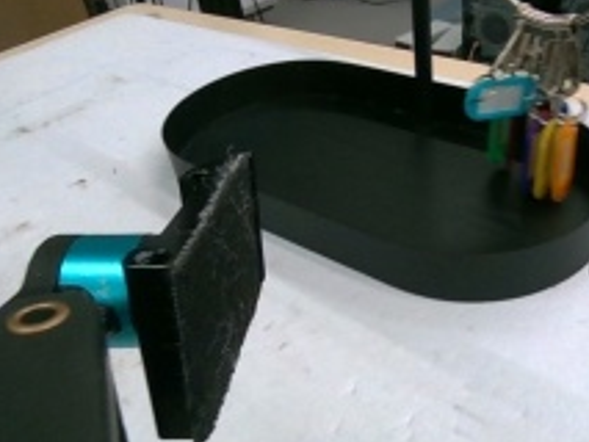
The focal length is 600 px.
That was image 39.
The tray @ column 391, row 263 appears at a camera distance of 11.1 inches.
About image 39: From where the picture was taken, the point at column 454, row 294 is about 10.8 inches away.
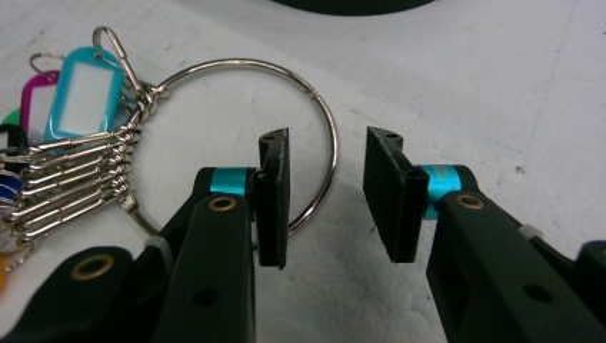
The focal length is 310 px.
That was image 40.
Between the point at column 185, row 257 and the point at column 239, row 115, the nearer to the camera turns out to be the point at column 185, row 257.
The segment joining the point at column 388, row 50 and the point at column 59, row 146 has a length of 5.5 inches.
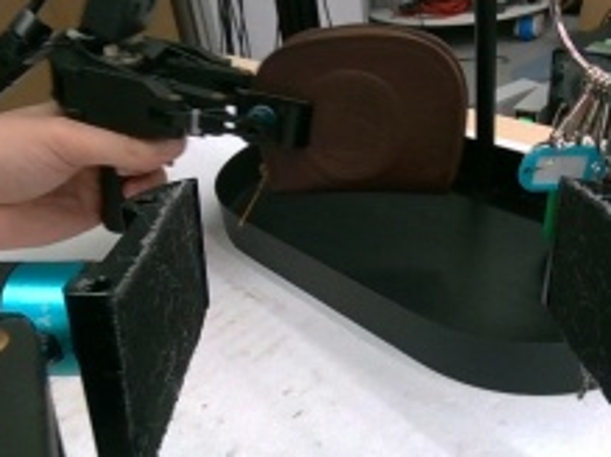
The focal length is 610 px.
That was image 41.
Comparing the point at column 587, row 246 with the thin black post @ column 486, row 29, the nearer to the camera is the point at column 587, row 246.
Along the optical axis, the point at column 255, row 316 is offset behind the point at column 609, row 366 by 9.1 inches.
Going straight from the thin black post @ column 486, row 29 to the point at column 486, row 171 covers 3.5 inches.
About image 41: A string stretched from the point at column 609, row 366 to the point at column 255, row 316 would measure 9.6 inches.
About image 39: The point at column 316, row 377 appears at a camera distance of 10.2 inches.
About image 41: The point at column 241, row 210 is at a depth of 16.6 inches.
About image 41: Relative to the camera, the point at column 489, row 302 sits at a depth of 11.8 inches.
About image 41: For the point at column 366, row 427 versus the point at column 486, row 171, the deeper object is the point at column 486, row 171.
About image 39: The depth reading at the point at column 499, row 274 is 10.3 inches.
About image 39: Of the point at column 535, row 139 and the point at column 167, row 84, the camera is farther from the point at column 167, row 84.
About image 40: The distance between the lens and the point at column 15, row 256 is 4.1 inches.
